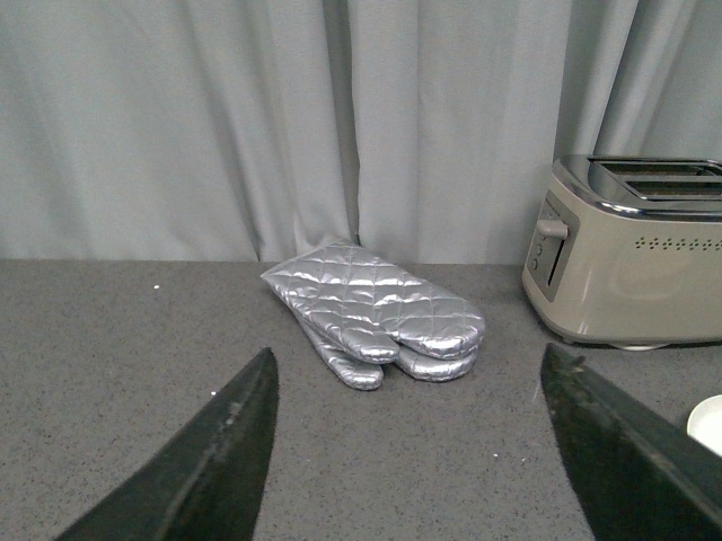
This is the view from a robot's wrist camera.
Input: Would the point at (x=354, y=258) be more than 26 centimetres from the camera in this shot? True or false?
Output: true
Input: The point at (x=182, y=53) — depth?
Output: about 52.2 centimetres
Input: What's the distance to the point at (x=631, y=471) from the camera position?
Output: about 7.1 centimetres
Input: How do the point at (x=246, y=298) and the point at (x=402, y=317) compare, which is closer to the camera?
Output: the point at (x=402, y=317)
Input: How far away does the point at (x=437, y=54) sit from the point where this was shot?
Output: about 53.6 centimetres
Input: Can you tell how far the point at (x=518, y=195) is from the camera?
Output: about 62.8 centimetres
Input: Measure how far the point at (x=246, y=298) and the point at (x=518, y=195) are from each other.
Output: about 40.1 centimetres
